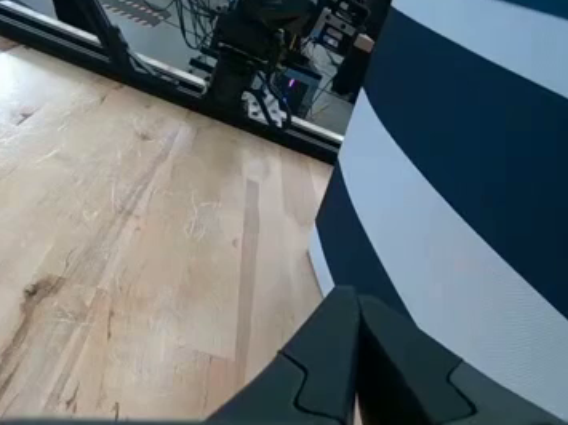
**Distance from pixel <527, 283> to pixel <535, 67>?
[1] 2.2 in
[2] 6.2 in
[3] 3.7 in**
[3] 3.7 in

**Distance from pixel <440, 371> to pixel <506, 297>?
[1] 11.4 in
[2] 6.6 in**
[2] 6.6 in

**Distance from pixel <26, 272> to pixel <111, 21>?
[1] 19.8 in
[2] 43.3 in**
[1] 19.8 in

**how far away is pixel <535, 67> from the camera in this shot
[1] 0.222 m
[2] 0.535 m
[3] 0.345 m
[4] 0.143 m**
[1] 0.222 m

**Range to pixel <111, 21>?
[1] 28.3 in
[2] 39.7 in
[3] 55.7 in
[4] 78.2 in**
[1] 28.3 in

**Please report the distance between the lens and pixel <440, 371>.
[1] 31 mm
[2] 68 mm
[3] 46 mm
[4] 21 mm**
[2] 68 mm

